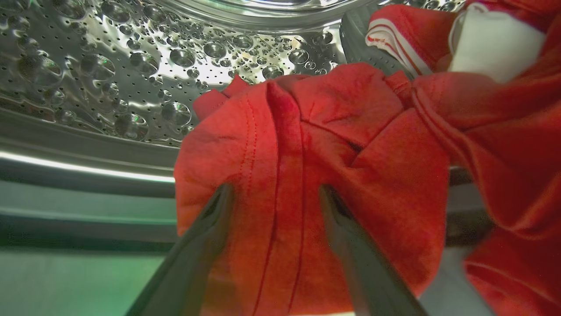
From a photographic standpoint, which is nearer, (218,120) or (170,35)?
(218,120)

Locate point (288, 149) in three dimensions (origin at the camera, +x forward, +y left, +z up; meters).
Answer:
(0.112, -0.004, 0.010)

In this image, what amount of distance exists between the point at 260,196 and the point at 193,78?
0.660 feet

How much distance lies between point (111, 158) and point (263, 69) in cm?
20.8

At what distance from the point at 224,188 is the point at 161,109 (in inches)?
6.46

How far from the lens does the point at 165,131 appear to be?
20.9 cm

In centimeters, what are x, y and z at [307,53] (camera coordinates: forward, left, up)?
(27.0, -3.3, 14.5)

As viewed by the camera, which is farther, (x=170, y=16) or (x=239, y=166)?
(x=170, y=16)

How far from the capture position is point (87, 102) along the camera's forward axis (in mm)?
179

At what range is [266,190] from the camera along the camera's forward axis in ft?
0.339

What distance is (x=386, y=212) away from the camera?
0.314 feet

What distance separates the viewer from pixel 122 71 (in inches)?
8.12

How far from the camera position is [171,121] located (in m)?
0.215

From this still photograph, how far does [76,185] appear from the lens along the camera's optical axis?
8.8 centimetres

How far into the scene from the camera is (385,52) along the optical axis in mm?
191

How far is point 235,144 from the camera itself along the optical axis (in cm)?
10.8

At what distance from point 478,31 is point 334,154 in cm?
10.3

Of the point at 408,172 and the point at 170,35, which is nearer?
the point at 408,172

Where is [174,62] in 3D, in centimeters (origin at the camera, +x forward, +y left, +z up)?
(23.8, 12.0, 11.9)

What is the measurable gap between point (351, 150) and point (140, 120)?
19.7 cm
